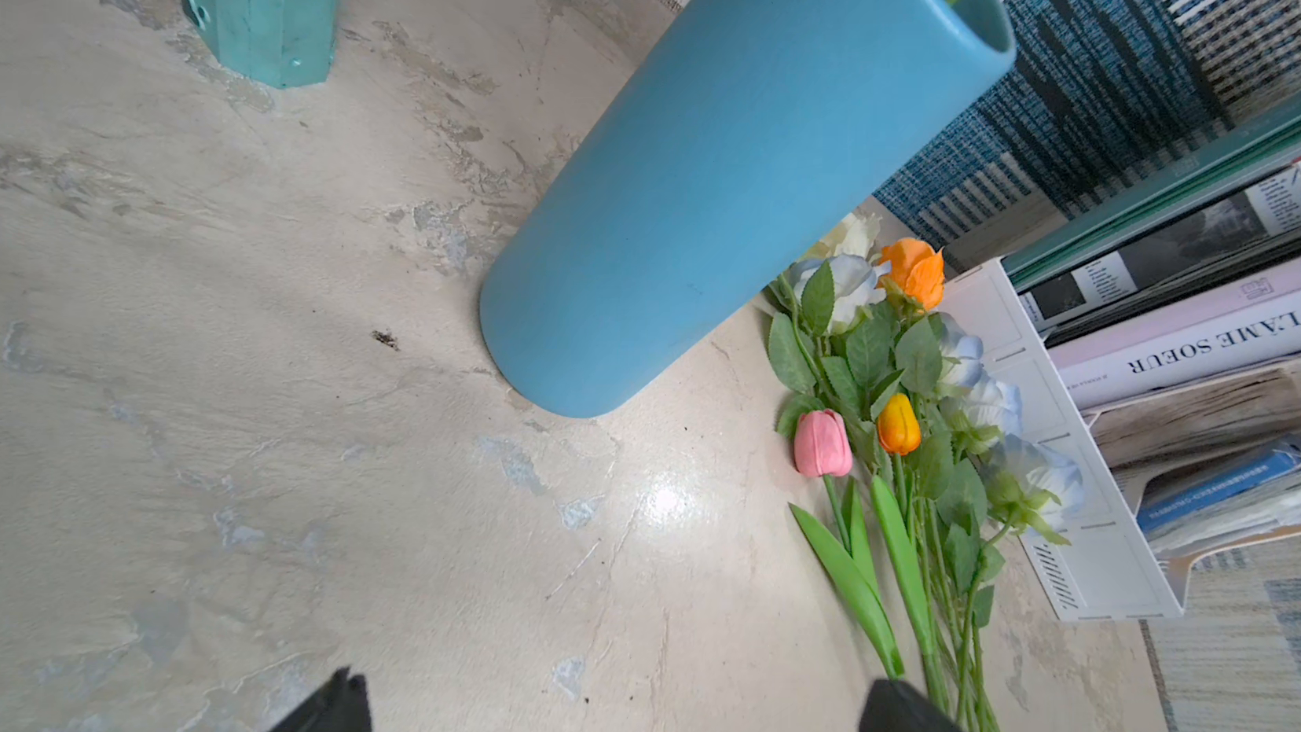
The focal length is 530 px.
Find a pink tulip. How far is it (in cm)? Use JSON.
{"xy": [822, 447], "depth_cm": 34.8}
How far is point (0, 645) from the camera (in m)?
0.152
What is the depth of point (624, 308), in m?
0.202
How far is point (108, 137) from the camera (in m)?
0.209
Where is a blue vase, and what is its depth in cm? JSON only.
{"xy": [816, 64], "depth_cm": 12.7}
